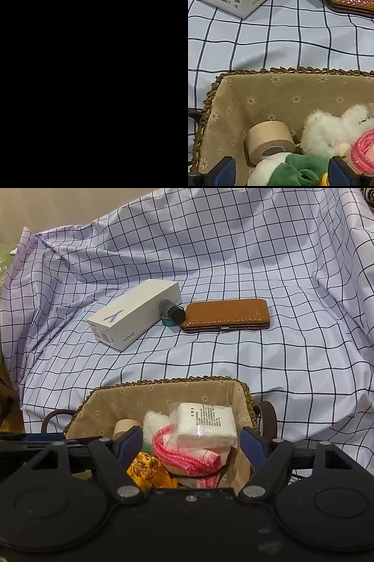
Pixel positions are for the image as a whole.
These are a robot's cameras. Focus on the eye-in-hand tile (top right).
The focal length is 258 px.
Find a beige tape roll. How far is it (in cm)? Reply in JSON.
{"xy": [268, 141], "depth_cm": 24.6}
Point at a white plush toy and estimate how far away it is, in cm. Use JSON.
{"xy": [326, 131], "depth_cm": 24.6}
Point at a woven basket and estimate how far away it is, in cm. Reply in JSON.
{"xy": [316, 72], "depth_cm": 25.6}
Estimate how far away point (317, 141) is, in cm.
24.6
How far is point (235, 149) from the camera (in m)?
0.240
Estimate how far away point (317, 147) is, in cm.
24.5
